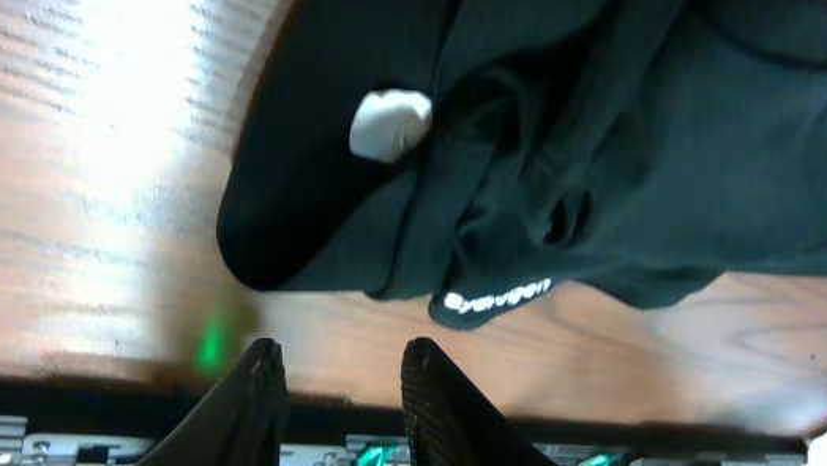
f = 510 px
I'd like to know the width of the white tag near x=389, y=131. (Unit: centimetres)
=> Approx. 2.5 centimeters
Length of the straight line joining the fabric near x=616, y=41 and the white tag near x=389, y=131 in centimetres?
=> Approx. 7.6 centimeters
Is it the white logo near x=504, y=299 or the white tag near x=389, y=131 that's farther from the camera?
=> The white logo
